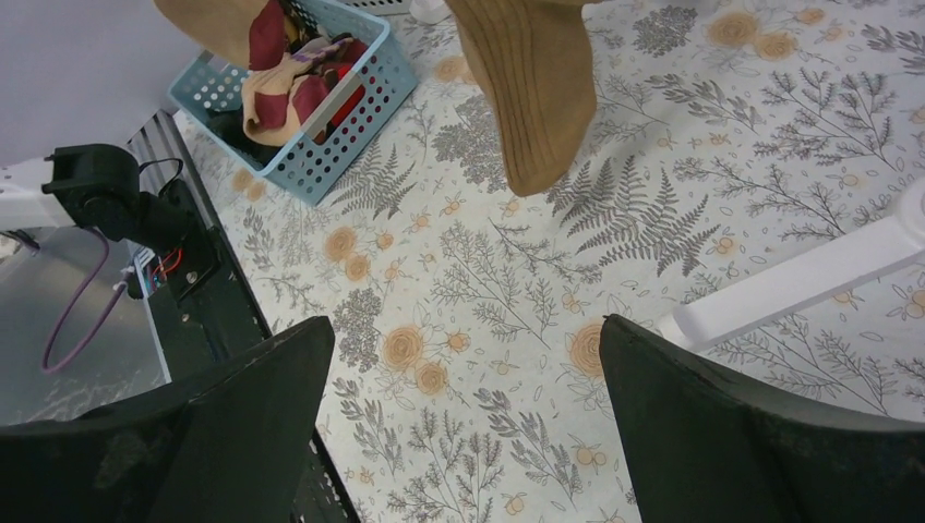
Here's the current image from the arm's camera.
To reach the blue basket located at (307,168), the hand has to go left.
The along-axis distance from the fingertips to the blue basket located at (307,168) works out to 0.318 metres.
